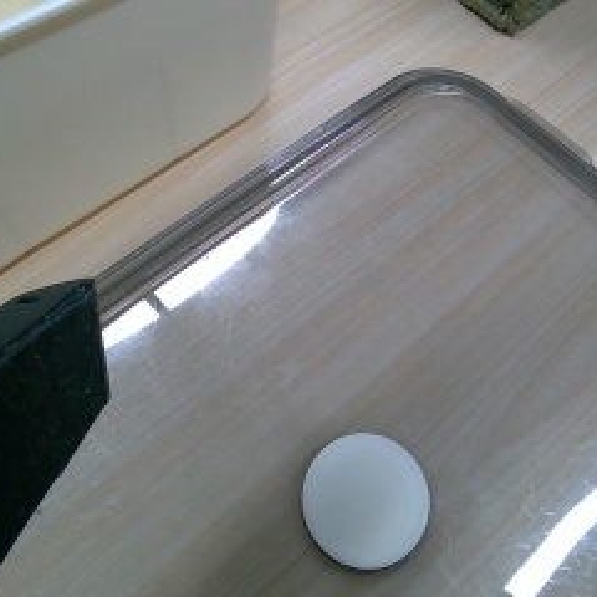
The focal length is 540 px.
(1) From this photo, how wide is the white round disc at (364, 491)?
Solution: 3.4 cm.
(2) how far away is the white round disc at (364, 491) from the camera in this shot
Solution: 14.6 cm.
